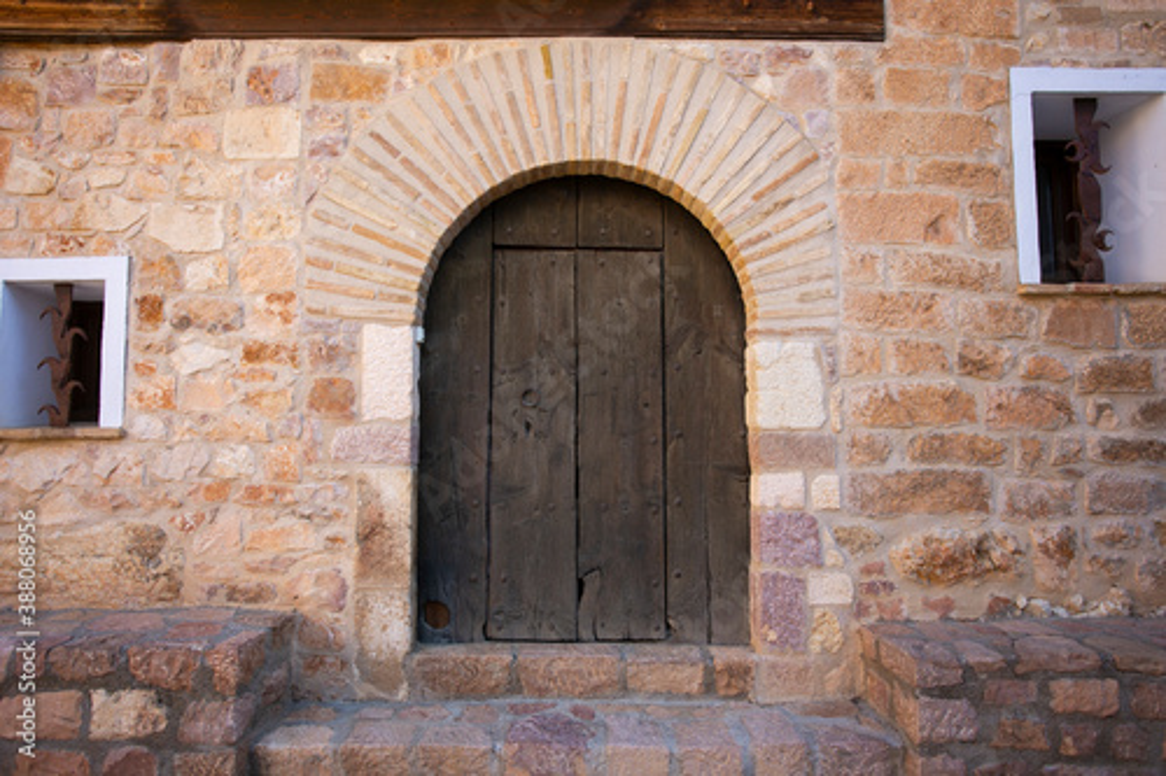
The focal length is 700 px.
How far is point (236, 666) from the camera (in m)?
2.240
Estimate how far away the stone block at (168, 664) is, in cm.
223.2
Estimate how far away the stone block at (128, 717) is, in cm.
224.0
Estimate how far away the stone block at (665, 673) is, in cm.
266.0
